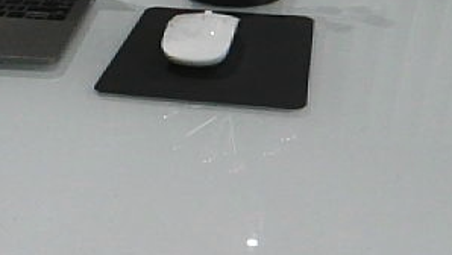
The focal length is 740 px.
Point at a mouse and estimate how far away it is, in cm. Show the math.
Location: (196, 40)
Edges: (164, 31), (230, 44)
Apparent span = √((230 − 164)² + (44 − 31)²) = 67 px
Real span ≈ 5.8 cm
Distance from the camera = focal length × real span ÷ apparent span = 740 × 5.8 ÷ 67 = 64.1 cm
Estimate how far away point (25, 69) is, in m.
0.618
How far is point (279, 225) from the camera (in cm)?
42.7
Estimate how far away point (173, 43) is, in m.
0.614
